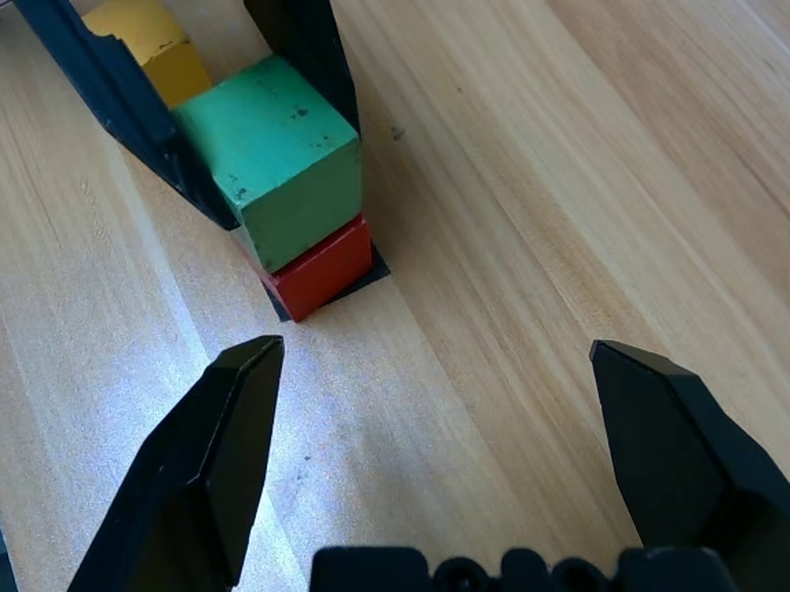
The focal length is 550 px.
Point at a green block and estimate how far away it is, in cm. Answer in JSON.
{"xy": [278, 150], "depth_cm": 15.1}
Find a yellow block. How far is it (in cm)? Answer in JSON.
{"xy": [143, 24], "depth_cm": 22.4}
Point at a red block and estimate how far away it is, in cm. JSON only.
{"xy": [336, 262], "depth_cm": 19.9}
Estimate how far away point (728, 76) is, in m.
0.252
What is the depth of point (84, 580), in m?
0.067
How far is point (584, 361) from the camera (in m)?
0.208
